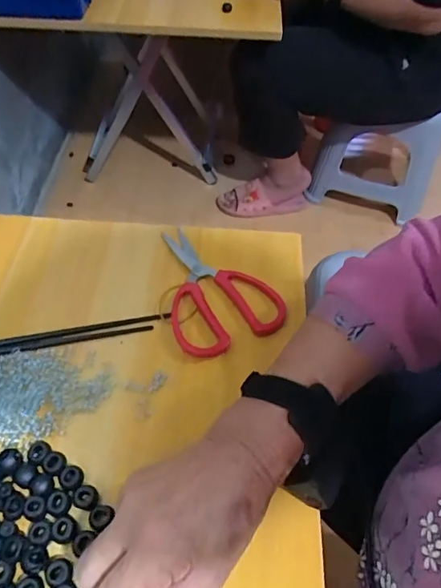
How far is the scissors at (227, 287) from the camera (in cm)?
46.2
